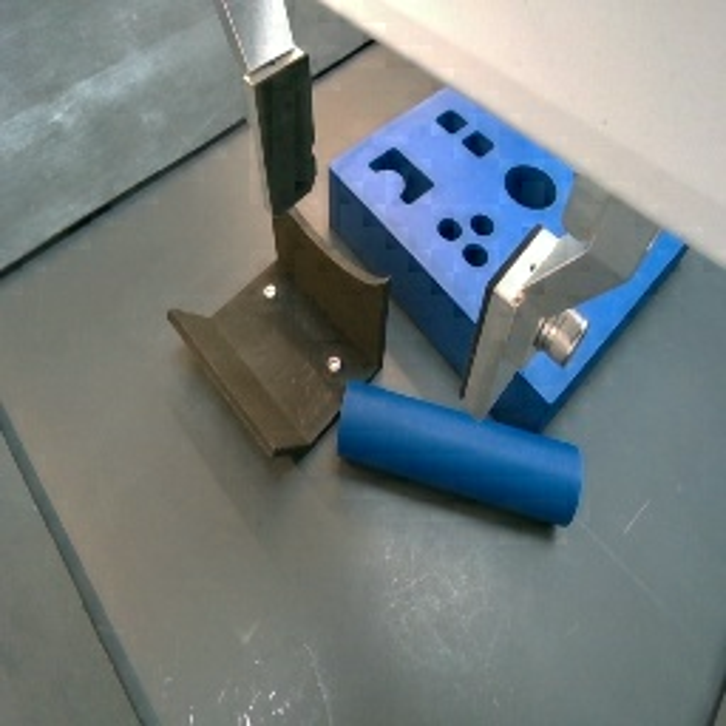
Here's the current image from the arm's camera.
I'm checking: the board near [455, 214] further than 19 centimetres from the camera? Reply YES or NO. YES.
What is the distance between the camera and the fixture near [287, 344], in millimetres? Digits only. 341
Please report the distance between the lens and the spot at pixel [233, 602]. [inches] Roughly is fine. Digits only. 10
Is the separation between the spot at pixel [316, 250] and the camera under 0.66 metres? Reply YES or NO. YES.
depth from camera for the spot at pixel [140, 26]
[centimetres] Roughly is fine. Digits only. 42
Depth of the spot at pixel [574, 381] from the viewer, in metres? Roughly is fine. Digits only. 0.30
